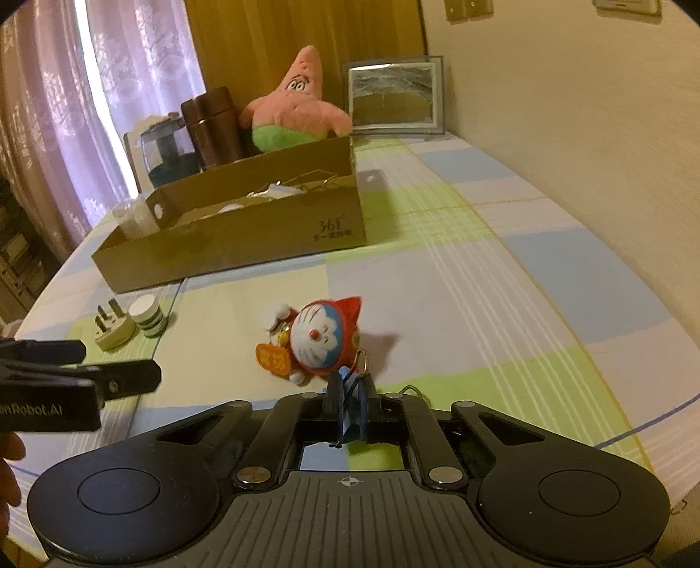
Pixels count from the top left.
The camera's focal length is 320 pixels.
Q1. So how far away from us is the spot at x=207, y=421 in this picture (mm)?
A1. 77 mm or so.

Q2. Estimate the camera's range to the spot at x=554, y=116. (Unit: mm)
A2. Estimated at 283 mm.

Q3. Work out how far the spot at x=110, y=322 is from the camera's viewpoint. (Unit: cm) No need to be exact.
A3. That's 28 cm.

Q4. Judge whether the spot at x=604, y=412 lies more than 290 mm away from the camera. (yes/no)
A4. No

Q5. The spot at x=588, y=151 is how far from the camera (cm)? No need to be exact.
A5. It's roughly 25 cm from the lens.

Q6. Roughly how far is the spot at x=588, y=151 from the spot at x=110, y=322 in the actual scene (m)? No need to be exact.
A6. About 0.53 m, straight-line.

